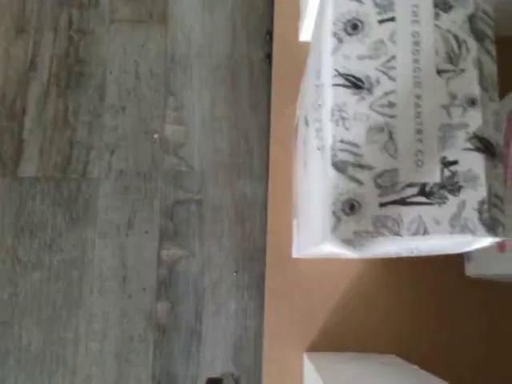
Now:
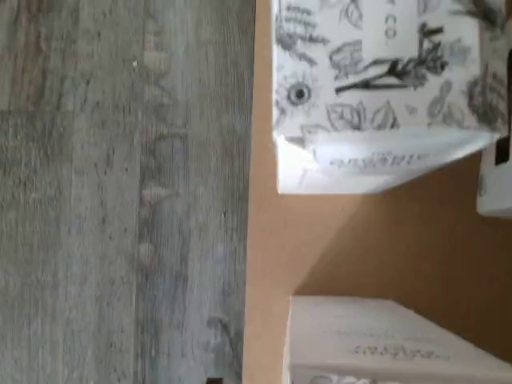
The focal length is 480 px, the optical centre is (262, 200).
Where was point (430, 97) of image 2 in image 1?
[450, 212]
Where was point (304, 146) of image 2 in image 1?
[355, 246]
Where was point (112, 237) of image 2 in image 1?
[131, 295]
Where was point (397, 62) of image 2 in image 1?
[425, 185]
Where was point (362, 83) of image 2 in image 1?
[400, 200]
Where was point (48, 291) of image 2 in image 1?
[69, 348]
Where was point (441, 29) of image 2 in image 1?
[456, 161]
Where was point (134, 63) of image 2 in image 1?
[155, 136]
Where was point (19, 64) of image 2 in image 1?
[48, 135]
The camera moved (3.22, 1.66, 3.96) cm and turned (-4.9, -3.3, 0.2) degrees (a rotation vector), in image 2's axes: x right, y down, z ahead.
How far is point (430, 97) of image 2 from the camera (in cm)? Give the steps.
Match in image 1: (450, 212)
Lens distortion: small
With the camera's turn undone = (450, 212) rotated by (4.9, 3.3, -0.2) degrees = (483, 170)
Disparity in y = 170 - 97 = 73 px
Pixels from centre = 170 - 200 = -30 px
Depth = (focal length * move down - pixels from centre * move ahead) / disparity = (480 * 1.66 - (-30) * 3.96) / 73 = (796.8 - (-118.8)) / 73 = 915.6 / 73 = 12.5 cm
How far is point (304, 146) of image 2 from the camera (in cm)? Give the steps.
Match in image 1: (355, 246)
Lens distortion: small
With the camera's turn undone = (355, 246) rotated by (4.9, 3.3, -0.2) degrees = (384, 205)
Disparity in x = 384 - 304 = 80 px
Pixels from centre = 384 - 262 = 122 px
Depth = (focal length * move right - pixels from centre * move ahead) / disparity = (480 * 3.22 - 122 * 3.96) / 80 = (1545.6 - 483.12) / 80 = 1062.48 / 80 = 13.3 cm
